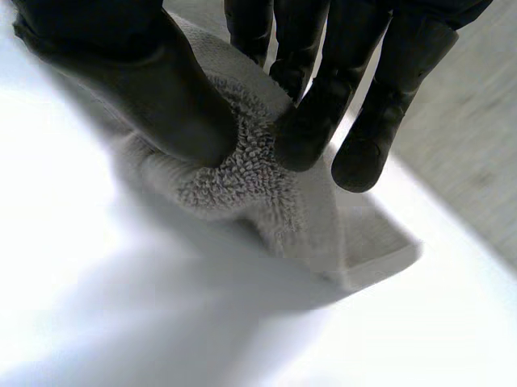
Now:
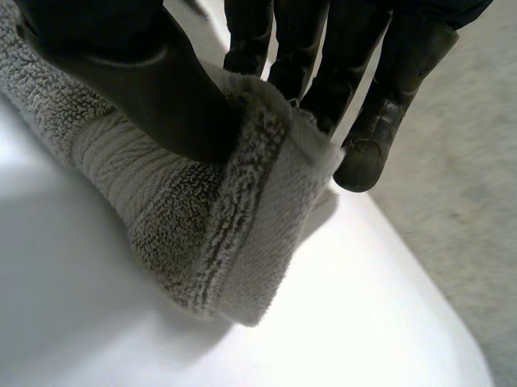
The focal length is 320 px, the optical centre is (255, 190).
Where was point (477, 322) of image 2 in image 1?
out of view
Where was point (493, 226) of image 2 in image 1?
out of view
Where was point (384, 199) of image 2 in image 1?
[508, 249]
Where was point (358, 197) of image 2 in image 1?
[465, 248]
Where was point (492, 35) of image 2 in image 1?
out of view
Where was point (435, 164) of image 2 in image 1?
out of view
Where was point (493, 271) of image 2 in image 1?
out of view
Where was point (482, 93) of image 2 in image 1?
out of view
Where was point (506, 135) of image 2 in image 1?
out of view
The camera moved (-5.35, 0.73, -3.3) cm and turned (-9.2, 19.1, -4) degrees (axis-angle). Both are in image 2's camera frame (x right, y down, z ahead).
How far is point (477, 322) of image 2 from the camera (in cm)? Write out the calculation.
Match in image 1: out of view, so can't triangulate
Depth by eye: about 61.1 cm
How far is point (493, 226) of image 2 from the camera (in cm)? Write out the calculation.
Match in image 1: out of view, so can't triangulate
Depth by eye: about 57.6 cm
